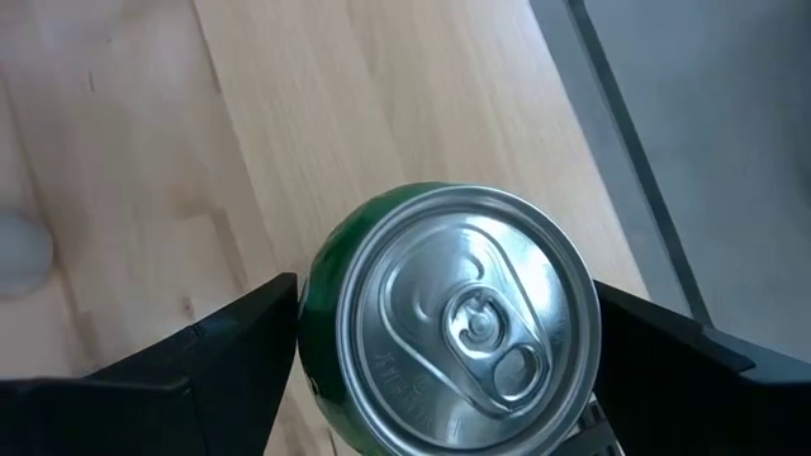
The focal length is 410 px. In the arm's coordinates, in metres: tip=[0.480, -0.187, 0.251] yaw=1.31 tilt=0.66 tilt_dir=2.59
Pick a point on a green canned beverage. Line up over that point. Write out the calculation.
Green canned beverage: pixel (444, 318)
Spot straight below the gripper: (442, 293)
Offset right in the image ≈ -0.010 m
Offset up in the image ≈ -0.008 m
Image right, in the arm's axes = (cos(yaw), sin(yaw)) = (cos(1.31), sin(1.31)) = (0.258, 0.966)
Image up, in the arm's axes = (-sin(yaw), cos(yaw)) = (-0.966, 0.258)
Move = offset right × image right + offset up × image up = -0.010 × (0.258, 0.966) + (-0.008) × (-0.966, 0.258) = (0.005, -0.012) m
New position = tip + move = (0.480, -0.187) + (0.005, -0.012) = (0.485, -0.199) m
Length of the move = √(0.005² + (-0.012)²) = 0.013 m
Lined up before moving (within 0.02 m)? 0.013 < 0.02, so yes
